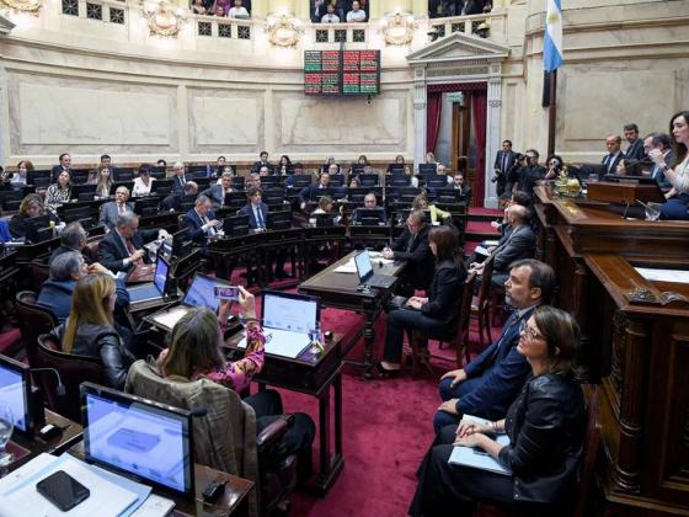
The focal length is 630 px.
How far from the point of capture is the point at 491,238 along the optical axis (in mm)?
10589

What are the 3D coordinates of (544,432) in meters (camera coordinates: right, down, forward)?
(0.83, 0.72, 2.65)

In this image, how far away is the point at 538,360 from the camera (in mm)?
2877

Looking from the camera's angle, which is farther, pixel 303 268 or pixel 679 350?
pixel 303 268

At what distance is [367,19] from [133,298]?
13600 mm

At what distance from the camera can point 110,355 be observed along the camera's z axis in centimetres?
317

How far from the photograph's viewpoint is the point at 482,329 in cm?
623

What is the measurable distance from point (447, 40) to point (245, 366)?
13477mm

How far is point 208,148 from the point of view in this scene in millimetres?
15295

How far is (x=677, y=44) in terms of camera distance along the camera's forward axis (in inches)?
450

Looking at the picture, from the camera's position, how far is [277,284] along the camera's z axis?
864 centimetres

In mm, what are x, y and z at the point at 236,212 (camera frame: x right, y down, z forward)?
(-1601, -685, 9239)

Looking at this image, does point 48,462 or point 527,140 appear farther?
point 527,140

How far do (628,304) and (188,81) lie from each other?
13.9 metres

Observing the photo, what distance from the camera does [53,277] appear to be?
14.1 feet

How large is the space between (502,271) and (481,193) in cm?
977

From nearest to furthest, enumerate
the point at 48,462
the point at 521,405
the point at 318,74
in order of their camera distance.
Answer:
the point at 48,462, the point at 521,405, the point at 318,74

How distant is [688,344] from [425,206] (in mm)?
5824

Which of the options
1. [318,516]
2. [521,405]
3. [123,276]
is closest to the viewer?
[521,405]

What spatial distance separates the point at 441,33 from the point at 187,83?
631 cm

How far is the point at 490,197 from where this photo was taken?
15.4m

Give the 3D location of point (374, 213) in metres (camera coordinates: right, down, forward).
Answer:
(0.42, -0.63, 8.81)

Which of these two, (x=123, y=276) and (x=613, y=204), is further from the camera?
(x=123, y=276)
